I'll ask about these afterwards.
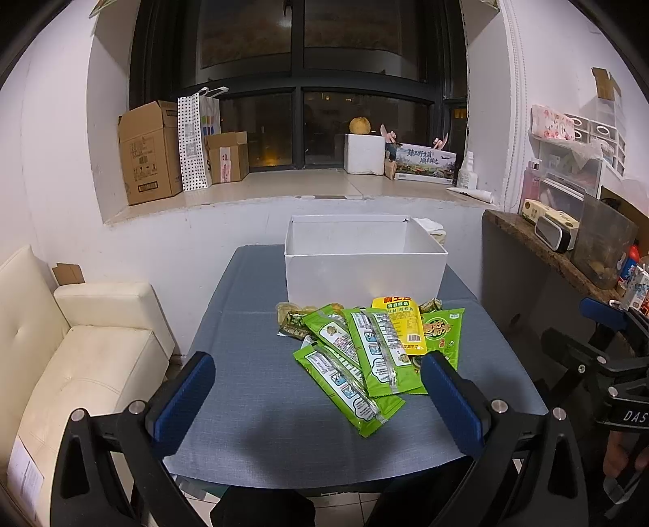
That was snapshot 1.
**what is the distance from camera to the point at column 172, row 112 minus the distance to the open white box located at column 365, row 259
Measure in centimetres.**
25.7 cm

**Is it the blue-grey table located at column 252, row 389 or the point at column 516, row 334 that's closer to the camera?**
the blue-grey table located at column 252, row 389

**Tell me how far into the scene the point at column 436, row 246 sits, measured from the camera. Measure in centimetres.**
43.8 cm

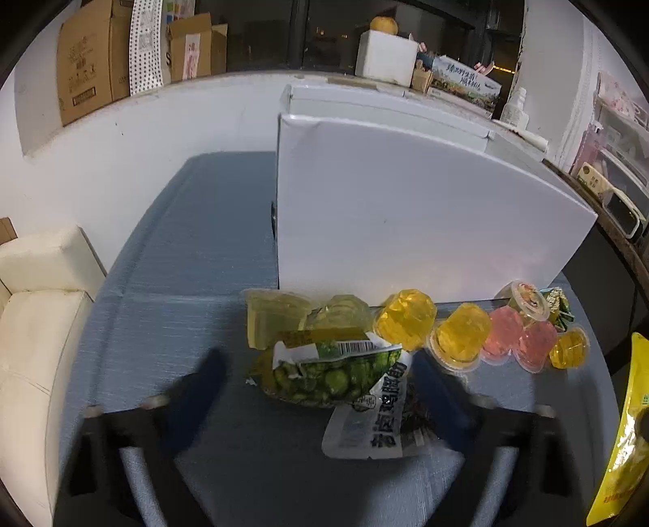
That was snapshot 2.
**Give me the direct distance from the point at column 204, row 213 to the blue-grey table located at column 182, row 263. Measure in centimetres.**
7.3 cm

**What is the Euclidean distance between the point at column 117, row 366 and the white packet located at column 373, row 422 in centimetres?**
16.9 cm

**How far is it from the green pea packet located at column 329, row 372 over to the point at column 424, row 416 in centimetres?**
7.7 cm

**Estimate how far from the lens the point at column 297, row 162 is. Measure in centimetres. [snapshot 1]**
112.7 cm

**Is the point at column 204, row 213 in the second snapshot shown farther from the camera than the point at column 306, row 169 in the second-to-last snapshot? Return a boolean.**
false

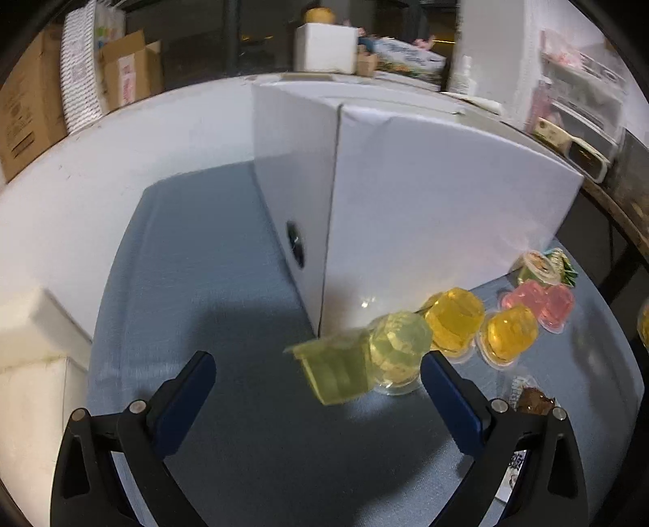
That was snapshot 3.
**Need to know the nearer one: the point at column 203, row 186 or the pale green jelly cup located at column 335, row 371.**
the pale green jelly cup located at column 335, row 371

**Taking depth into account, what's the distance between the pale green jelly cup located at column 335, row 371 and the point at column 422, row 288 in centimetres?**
7.5 cm

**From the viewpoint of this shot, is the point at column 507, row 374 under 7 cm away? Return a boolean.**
false

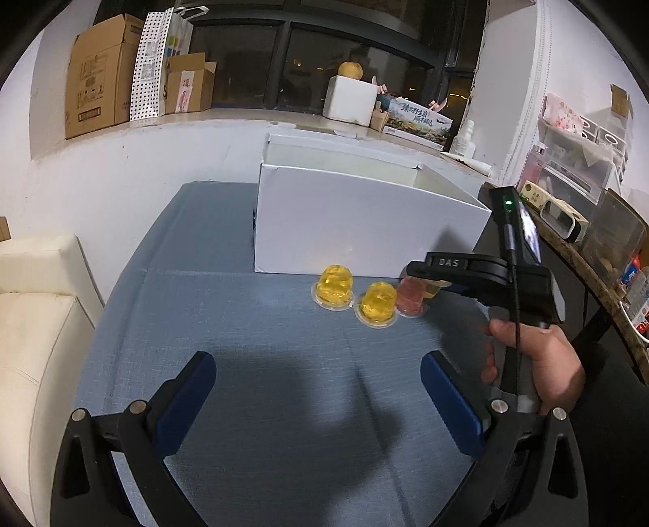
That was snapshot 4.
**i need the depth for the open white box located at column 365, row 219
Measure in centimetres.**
24.1 cm

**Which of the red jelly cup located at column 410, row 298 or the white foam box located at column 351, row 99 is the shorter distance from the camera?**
the red jelly cup

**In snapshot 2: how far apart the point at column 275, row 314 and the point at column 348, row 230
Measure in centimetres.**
5.7 cm

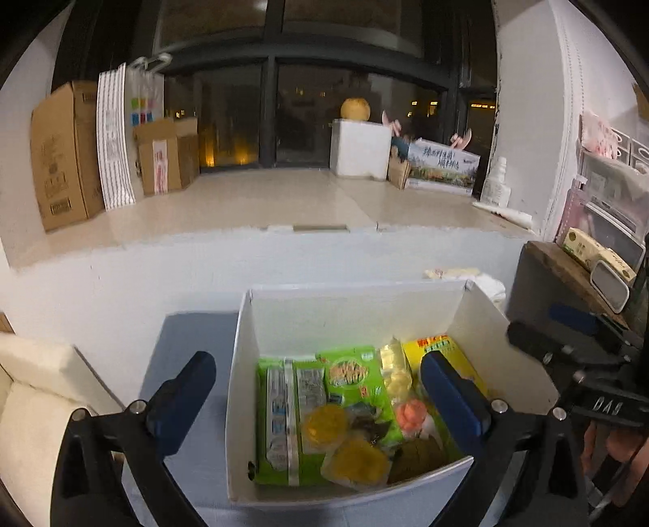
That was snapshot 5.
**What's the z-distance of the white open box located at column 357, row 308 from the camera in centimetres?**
28.7 cm

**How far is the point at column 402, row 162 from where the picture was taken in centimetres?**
63.4 cm

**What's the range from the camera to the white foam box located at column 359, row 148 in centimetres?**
66.3 cm

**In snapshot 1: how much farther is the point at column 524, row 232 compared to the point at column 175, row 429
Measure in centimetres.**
49.8 cm

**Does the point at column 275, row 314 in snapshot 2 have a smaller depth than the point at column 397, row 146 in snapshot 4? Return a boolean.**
true

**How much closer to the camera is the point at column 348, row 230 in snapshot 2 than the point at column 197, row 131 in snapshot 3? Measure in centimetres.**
16.6 cm

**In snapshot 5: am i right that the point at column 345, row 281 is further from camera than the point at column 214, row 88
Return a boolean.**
false

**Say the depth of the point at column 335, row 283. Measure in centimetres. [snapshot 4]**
24.7 cm

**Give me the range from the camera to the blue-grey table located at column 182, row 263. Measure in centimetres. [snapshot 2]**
18.5 cm

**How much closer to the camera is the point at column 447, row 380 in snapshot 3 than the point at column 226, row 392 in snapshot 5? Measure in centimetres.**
19.1 cm

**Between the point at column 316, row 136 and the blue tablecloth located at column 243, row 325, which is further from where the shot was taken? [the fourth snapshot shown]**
the point at column 316, row 136

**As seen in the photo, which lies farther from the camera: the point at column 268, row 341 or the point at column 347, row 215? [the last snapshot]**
the point at column 347, row 215

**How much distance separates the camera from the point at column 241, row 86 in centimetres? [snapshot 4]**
75.2 cm

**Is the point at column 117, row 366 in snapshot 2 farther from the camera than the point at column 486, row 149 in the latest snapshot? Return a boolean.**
false

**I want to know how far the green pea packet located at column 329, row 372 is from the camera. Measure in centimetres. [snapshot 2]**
9.9 cm

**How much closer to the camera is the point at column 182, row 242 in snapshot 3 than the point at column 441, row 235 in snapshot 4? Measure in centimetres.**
7.0 cm

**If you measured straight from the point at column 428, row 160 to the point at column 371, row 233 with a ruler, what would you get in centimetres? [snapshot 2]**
5.0 cm

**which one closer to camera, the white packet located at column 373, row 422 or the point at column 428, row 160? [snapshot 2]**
the point at column 428, row 160

